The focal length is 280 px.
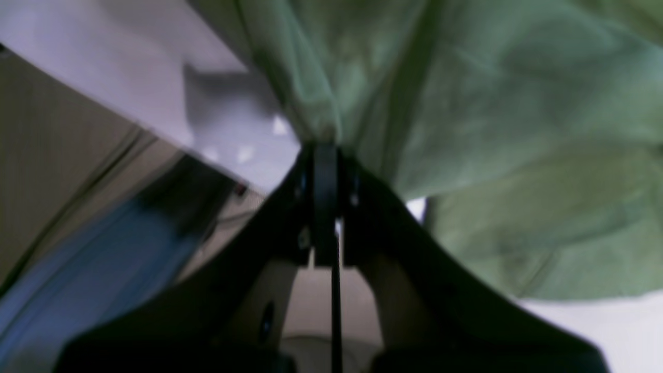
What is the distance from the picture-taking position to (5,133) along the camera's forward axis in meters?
0.863

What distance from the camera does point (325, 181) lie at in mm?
96

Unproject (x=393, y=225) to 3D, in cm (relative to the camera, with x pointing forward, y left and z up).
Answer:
(7.5, -1.6, -1.0)

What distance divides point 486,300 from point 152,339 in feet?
0.193

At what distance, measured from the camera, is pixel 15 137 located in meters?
0.869

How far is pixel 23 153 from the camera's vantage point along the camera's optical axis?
89.4 centimetres

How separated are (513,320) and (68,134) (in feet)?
3.896

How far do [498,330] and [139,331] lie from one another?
59 millimetres

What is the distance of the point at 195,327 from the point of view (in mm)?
47

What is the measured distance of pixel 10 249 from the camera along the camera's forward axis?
1088 millimetres

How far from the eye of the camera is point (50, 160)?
90.4cm

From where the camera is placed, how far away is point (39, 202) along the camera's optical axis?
3.218ft

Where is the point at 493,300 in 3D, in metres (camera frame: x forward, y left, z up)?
(0.054, -0.031, -0.022)

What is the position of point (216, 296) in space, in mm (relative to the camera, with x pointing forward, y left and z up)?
(54, 22, -21)

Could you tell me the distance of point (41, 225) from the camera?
3.375ft
